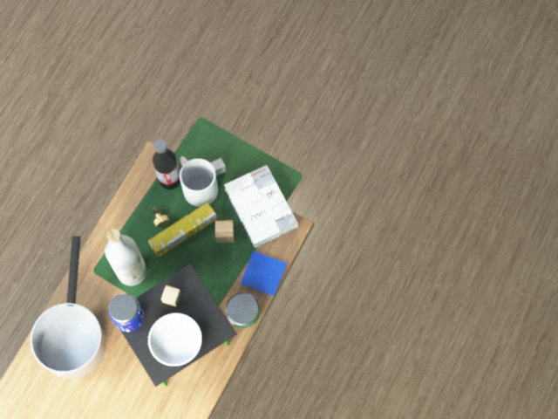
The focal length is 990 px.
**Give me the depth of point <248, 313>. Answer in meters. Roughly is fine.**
approx. 2.5 meters

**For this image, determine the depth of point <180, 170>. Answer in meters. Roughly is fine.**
approx. 2.5 meters

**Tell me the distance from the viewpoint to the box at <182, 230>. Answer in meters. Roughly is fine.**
approx. 2.5 meters

